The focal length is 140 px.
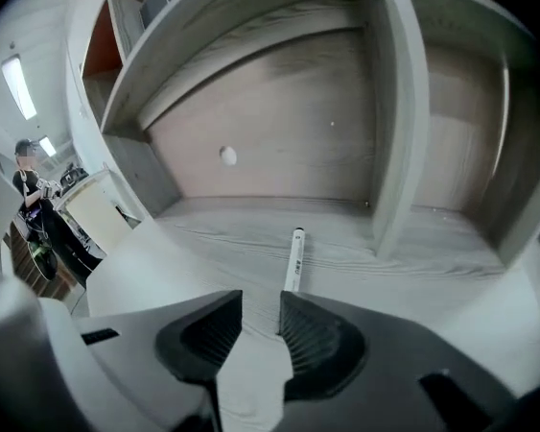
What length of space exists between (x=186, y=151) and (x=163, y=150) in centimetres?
11.1

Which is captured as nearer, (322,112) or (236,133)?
(322,112)

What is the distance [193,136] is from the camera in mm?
278

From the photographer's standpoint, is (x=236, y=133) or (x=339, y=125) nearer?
(x=339, y=125)

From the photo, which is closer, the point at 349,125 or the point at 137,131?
the point at 349,125

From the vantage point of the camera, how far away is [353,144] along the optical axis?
18.7 centimetres

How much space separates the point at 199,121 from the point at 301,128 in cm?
20.3

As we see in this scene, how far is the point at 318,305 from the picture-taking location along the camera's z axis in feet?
0.26

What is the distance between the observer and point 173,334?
4.1 cm

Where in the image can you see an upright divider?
(389, 120)

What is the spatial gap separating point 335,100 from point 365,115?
0.147ft

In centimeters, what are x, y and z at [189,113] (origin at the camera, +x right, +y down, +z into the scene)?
(-16.4, -21.6, 24.3)

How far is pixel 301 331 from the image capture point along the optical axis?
0.251 ft

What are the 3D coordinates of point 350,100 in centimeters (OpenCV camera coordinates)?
(10.6, -14.9, 14.8)

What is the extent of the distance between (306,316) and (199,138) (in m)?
0.35

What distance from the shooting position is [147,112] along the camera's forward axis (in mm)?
266

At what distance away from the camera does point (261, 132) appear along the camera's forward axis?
22.7 centimetres

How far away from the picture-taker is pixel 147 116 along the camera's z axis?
0.28 meters
